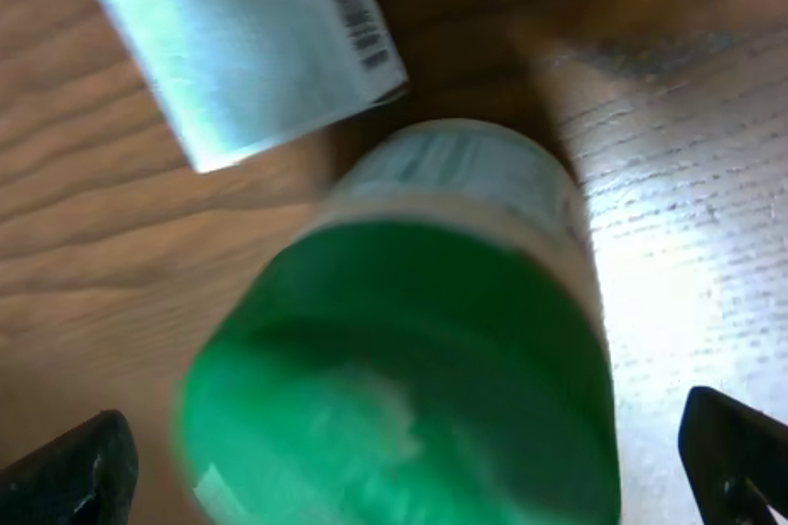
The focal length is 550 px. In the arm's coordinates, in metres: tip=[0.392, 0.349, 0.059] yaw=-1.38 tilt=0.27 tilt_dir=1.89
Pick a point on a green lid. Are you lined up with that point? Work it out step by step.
Green lid: at (395, 412)
Going straight down, the gripper lands at: (392, 450)
Offset right in the picture ~ 0.005 m
Offset up in the picture ~ 0.024 m
Picture right, in the arm's axes = (cos(yaw), sin(yaw)) = (cos(-1.38), sin(-1.38)) = (0.190, -0.982)
Picture up, in the arm's axes = (-sin(yaw), cos(yaw)) = (0.982, 0.190)
Move = offset right * picture right + offset up * picture up = 0.005 * (0.190, -0.982) + 0.024 * (0.982, 0.190) = (0.025, 0.000) m
New position = tip + move = (0.392, 0.349) + (0.025, 0.000) = (0.417, 0.349) m
Length of the move = sqrt(0.025**2 + 0.000**2) = 0.025 m
Lined up (within 0.02 m)? 0.025 >= 0.02, so no
